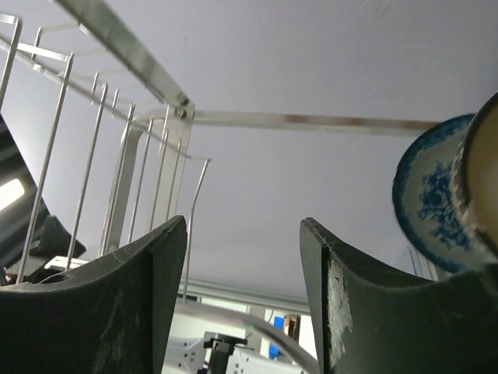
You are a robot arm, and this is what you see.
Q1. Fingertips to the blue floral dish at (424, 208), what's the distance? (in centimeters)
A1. 17.6 centimeters

